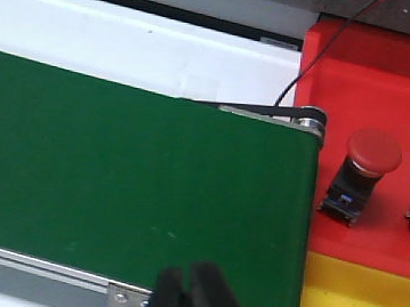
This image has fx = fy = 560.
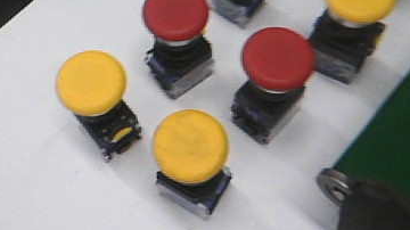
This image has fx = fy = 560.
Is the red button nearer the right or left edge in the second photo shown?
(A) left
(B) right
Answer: (B)
